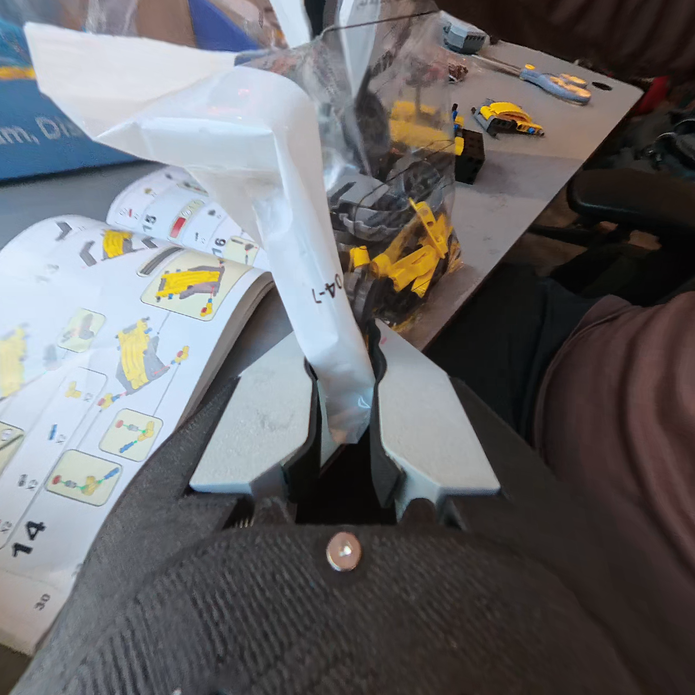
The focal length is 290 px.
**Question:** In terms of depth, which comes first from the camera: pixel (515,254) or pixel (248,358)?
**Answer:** pixel (248,358)

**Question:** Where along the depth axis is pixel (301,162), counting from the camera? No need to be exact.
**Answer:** 3 inches

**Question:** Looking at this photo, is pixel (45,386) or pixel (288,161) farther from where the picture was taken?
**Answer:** pixel (45,386)

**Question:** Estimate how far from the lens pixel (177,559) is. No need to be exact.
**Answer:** 2 inches

